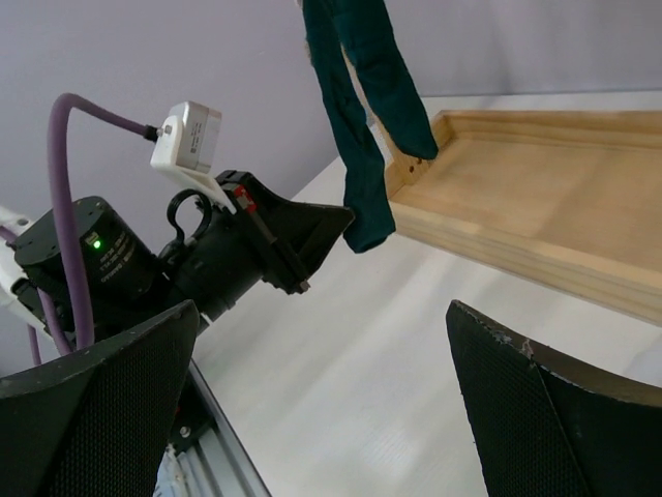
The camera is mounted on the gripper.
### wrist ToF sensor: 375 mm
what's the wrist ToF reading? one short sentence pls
The wrist ToF sensor reads 375 mm.

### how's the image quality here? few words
a bit soft and grainy, evenly lit

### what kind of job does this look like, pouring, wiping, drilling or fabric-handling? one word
fabric-handling

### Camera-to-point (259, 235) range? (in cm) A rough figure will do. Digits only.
29

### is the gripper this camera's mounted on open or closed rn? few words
open, fingers wide apart

